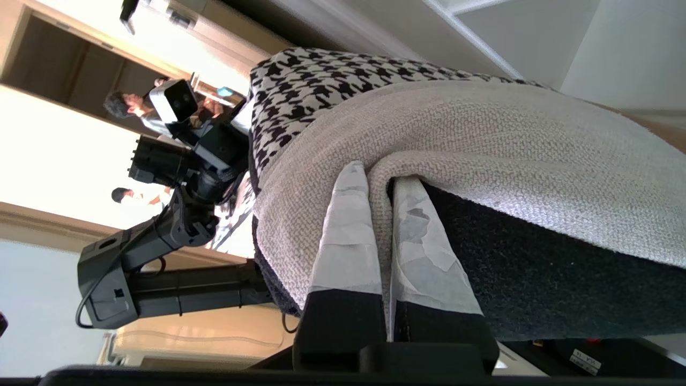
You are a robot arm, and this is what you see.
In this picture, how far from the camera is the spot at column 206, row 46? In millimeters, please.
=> roughly 711mm
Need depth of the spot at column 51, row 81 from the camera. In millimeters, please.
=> roughly 3976mm
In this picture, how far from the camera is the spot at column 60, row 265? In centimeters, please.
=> roughly 127.2cm
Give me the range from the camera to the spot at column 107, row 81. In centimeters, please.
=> roughly 427.8cm
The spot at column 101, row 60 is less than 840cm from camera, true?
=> yes
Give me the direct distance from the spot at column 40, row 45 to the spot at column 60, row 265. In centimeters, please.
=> roughly 416.4cm
